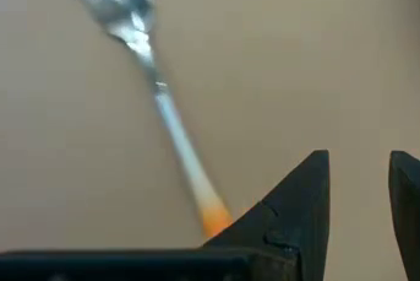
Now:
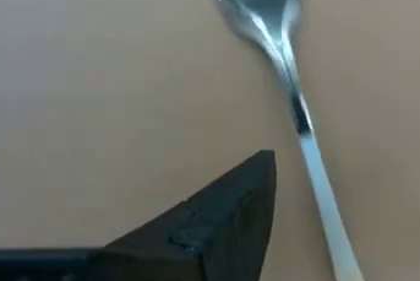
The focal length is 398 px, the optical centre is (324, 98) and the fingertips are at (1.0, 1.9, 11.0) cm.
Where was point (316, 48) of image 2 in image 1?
[167, 40]
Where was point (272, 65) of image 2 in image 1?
[134, 54]
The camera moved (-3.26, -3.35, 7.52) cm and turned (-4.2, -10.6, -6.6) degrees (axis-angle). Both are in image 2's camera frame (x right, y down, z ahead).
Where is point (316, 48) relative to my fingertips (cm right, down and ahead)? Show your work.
Same point in image 1: (167, 40)
Lens distortion: small
With the camera's turn undone = (167, 40) rotated by (4.2, 10.6, 6.6) degrees = (254, 1)
Shift in x = 254 - 316 = -62 px
Pixels from centre = 254 - 324 = -70 px
Depth = (focal length * move right - pixels from centre * move ahead) / shift = (398 * (-3.26) - (-70) * 7.52) / (-62) = (-1297.48 - (-526.4)) / (-62) = -771.08 / (-62) = 12.4 cm
Right of the camera = (x - centre x) * depth / focal length = (316 - 324) * 12.4 / 398 = -0.2 cm
Down from the camera = (y - centre y) * depth / focal length = (48 - 98) * 12.4 / 398 = -1.6 cm
Offset = (right, down, depth) - fingertips = (-0.2, -1.6, 12.4) - (1.0, 1.9, 11.0) = (-1.2, -3.5, 1.4) cm
Would closing now pinch that exact spot? no
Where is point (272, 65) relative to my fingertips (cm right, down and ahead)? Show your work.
Same point in image 1: (134, 54)
Lens distortion: small
With the camera's turn undone = (134, 54) rotated by (4.2, 10.6, 6.6) degrees = (224, 12)
Shift in y = 12 - 65 = -53 px
Pixels from centre = 12 - 98 = -86 px
Depth = (focal length * move down - pixels from centre * move ahead) / shift = (398 * (-3.35) - (-86) * 7.52) / (-53) = (-1333.3 - (-646.72)) / (-53) = -686.58 / (-53) = 13.0 cm
Right of the camera = (x - centre x) * depth / focal length = (272 - 324) * 13.0 / 398 = -1.7 cm
Down from the camera = (y - centre y) * depth / focal length = (65 - 98) * 13.0 / 398 = -1.1 cm
Offset = (right, down, depth) - fingertips = (-1.7, -1.1, 13.0) - (1.0, 1.9, 11.0) = (-2.7, -3.0, 2.0) cm
Would closing now pinch that exact spot? no
